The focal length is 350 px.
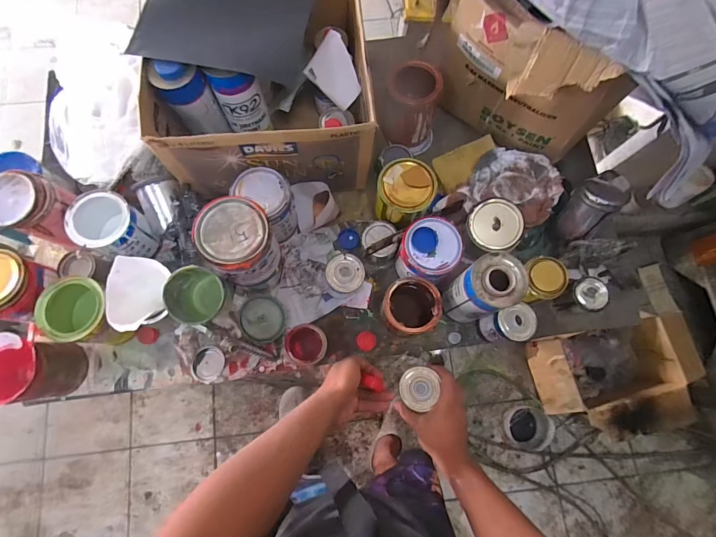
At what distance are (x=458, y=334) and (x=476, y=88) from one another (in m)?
0.489

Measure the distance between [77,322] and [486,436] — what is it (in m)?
1.291

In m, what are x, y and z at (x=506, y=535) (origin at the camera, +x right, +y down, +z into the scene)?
(0.175, 0.314, 0.414)

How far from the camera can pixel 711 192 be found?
4.129 feet

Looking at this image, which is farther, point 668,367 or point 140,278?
point 668,367

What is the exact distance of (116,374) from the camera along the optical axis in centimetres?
65.7

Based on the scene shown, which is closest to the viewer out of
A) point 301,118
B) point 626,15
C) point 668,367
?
point 626,15

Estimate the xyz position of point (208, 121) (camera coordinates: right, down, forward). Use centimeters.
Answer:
(-28.4, -27.8, 67.5)

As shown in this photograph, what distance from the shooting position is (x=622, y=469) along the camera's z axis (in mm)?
1306

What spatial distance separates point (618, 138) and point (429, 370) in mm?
1397

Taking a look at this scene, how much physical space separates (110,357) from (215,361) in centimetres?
21.5

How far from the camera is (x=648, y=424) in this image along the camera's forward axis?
1.097 meters

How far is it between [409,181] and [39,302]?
64.5cm

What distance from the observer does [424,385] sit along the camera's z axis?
1.881 feet

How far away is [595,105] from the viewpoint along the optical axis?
62.9 cm

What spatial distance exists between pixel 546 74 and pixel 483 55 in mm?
129

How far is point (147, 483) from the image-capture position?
47.16 inches

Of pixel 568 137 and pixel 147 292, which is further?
pixel 568 137

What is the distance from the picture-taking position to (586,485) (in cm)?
128.6

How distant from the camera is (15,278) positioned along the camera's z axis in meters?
0.553

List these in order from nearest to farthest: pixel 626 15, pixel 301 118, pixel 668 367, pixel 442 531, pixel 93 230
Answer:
pixel 626 15 → pixel 442 531 → pixel 93 230 → pixel 301 118 → pixel 668 367

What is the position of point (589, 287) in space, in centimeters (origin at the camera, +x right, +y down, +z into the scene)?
(41.7, 3.5, 64.7)

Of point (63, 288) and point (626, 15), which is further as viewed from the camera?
point (63, 288)
